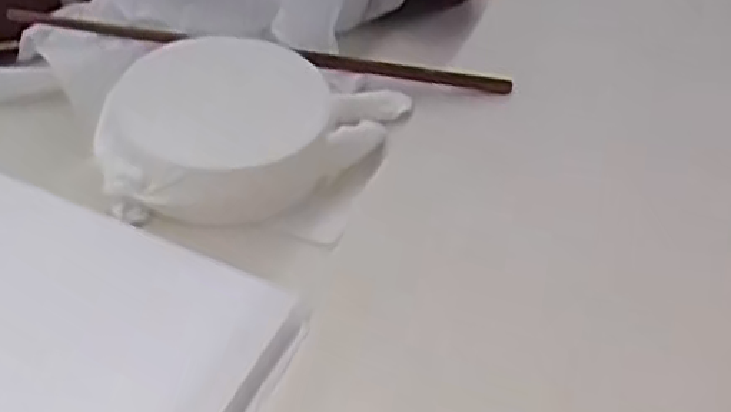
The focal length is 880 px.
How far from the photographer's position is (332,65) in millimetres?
453

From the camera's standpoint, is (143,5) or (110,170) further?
(143,5)

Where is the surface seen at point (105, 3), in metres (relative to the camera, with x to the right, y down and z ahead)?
(-0.125, -0.097, 0.424)

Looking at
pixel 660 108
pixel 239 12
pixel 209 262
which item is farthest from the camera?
pixel 660 108

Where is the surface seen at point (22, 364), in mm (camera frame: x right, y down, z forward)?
(-151, 70, 390)

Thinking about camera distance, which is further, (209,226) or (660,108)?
(660,108)

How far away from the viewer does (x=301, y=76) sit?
0.418 m

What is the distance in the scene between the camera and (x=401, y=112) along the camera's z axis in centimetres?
45.6

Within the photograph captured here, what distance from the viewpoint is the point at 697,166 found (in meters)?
1.087

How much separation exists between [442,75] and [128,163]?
0.177 metres

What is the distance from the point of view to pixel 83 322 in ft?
1.256

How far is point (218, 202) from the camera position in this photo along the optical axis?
373mm

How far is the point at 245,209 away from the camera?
37.3cm

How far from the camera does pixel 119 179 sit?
373 mm

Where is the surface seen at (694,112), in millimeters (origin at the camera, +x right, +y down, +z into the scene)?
(430, -122, 1150)

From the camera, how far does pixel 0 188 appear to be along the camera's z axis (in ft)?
1.250

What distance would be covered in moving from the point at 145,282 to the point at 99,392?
0.061 meters

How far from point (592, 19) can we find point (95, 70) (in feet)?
2.634

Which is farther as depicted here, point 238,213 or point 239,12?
point 239,12

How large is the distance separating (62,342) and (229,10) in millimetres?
181

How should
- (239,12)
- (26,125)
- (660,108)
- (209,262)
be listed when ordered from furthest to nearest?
(660,108)
(239,12)
(26,125)
(209,262)

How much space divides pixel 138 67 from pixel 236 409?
0.601 ft
